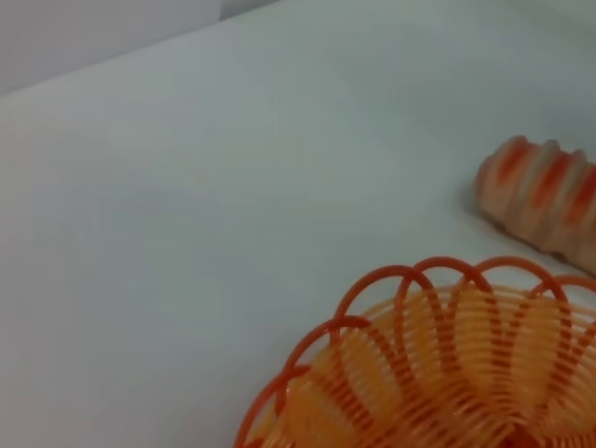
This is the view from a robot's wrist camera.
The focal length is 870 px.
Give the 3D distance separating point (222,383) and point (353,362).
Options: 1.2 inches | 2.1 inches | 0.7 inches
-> 2.1 inches
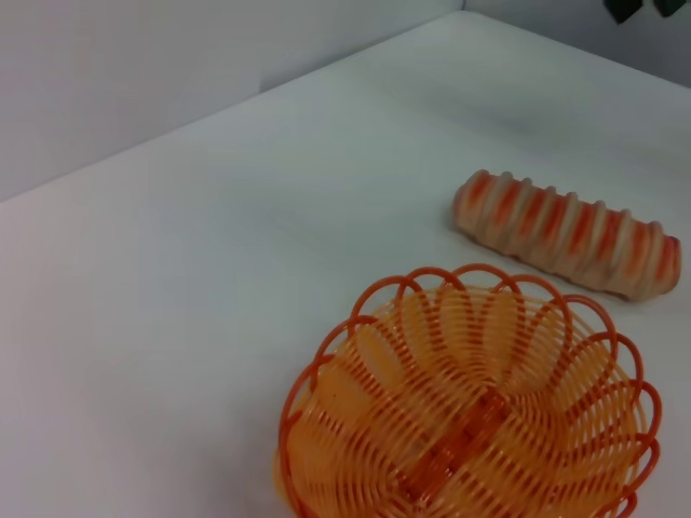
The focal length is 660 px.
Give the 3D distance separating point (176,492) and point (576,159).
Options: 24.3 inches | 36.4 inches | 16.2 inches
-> 16.2 inches
